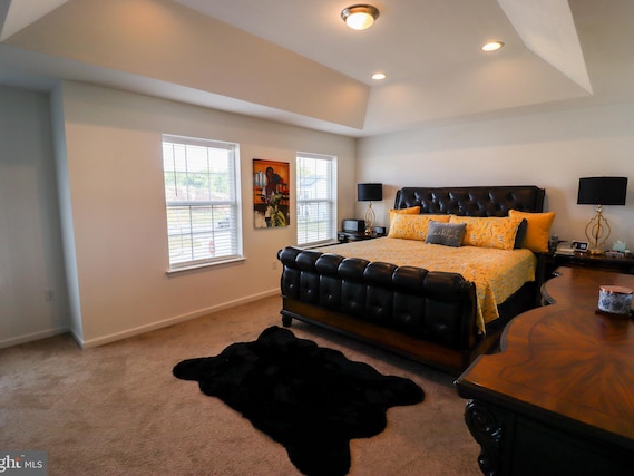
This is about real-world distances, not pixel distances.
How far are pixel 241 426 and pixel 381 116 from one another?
413 cm

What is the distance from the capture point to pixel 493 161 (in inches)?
176

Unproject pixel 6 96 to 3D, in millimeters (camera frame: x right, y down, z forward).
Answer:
(-2747, -1254, 3037)

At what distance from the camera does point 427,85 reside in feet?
13.1

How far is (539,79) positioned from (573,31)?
176 centimetres

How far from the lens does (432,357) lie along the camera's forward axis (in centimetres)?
251

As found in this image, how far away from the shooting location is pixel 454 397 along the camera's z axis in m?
2.33

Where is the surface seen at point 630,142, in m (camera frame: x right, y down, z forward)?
(3.42, -1.05, 3.55)

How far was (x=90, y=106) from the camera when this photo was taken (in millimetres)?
3017

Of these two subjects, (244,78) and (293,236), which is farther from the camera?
(293,236)

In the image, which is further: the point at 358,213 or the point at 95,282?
the point at 358,213

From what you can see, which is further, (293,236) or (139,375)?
(293,236)

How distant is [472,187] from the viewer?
452cm

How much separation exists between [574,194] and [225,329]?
4327 mm

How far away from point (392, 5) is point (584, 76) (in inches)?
69.5

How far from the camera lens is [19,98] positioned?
122 inches

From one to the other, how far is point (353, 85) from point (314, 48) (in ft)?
3.59

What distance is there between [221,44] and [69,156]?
1634mm

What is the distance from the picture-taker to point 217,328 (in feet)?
11.7

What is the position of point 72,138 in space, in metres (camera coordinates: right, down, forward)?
(-2.11, -0.86, 2.95)

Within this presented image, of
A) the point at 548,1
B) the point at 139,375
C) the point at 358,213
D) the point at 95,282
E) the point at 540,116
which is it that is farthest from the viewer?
the point at 358,213

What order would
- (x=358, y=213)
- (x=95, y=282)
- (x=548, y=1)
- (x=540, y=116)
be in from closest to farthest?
1. (x=548, y=1)
2. (x=95, y=282)
3. (x=540, y=116)
4. (x=358, y=213)

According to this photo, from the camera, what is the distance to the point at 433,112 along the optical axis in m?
4.28
